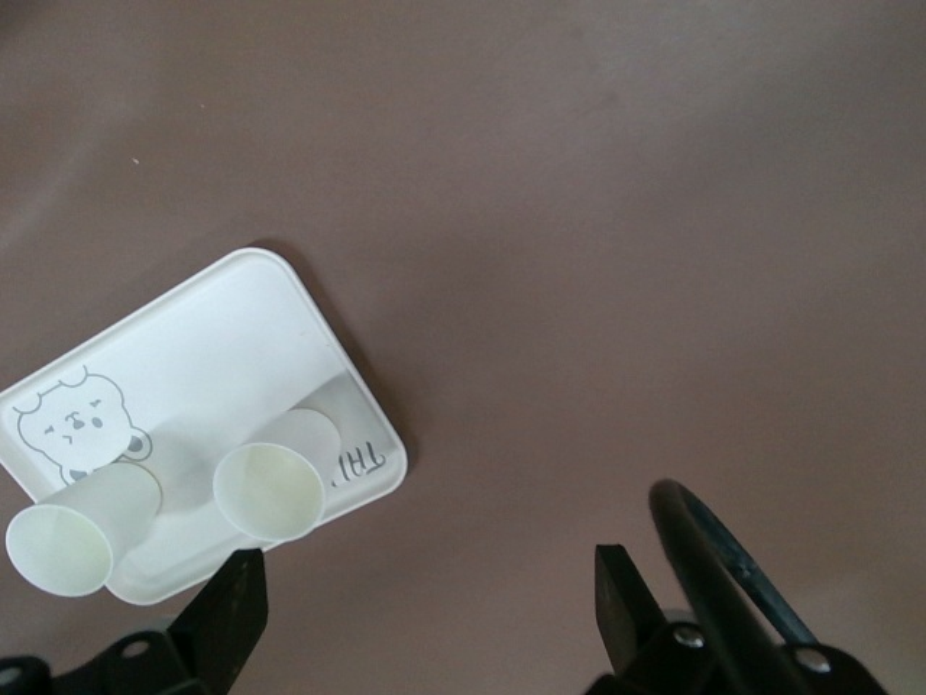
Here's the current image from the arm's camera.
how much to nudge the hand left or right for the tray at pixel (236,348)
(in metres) 0.164 left
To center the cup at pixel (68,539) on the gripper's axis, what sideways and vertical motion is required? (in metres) 0.268 left, 0.100 down
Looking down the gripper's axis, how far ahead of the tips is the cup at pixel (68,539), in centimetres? 22.1
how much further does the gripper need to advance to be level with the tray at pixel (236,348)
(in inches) 10.8
